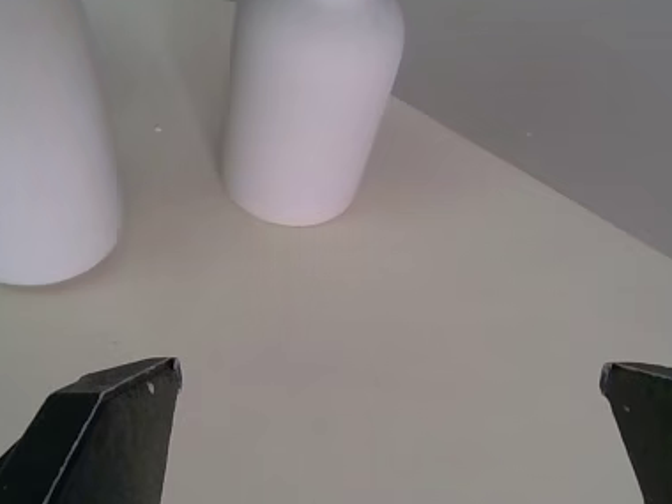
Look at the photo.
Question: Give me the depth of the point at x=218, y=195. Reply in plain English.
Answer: Roughly 38.5 centimetres from the viewpoint.

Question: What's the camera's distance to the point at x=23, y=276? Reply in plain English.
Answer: Somewhere near 31.5 centimetres.

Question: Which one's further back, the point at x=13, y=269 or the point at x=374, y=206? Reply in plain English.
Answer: the point at x=374, y=206

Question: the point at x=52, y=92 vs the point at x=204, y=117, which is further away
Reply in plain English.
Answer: the point at x=204, y=117

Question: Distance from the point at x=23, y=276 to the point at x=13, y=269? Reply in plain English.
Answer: I'd say 0.6 centimetres.

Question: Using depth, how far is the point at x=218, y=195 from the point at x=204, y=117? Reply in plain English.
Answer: Around 6.0 centimetres, point to point.

